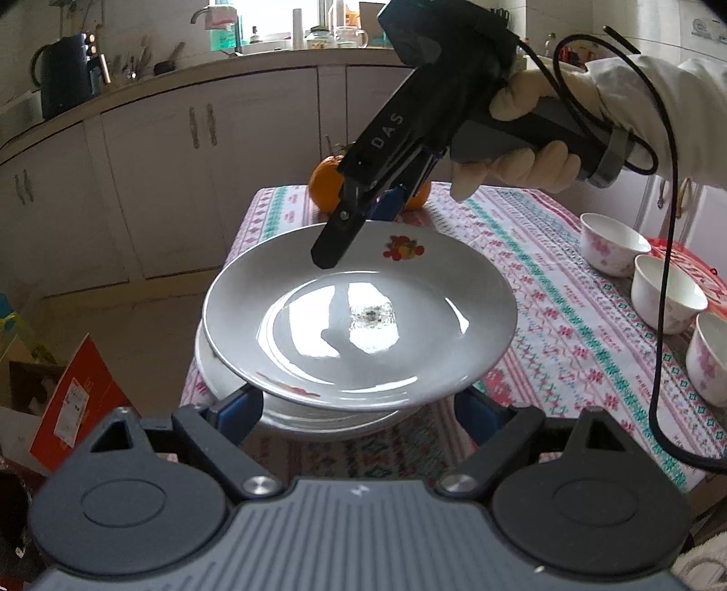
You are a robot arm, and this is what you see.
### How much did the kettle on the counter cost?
The photo can't show that.

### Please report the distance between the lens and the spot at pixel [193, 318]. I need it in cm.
114.0cm.

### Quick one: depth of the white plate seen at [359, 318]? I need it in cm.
20.4cm.

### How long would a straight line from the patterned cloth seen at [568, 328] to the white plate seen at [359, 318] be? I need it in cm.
21.6cm.

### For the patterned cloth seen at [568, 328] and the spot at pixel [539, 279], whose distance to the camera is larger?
The spot at pixel [539, 279].

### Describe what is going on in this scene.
In a kitchen, a gloved hand holding a black device is over a table with a floral striped tablecloth, and a white dish is held up above other dishes. Several cups stand along the right side of the table, and something orange sits behind the dish. Cabinets and a countertop with a kettle are in the background.

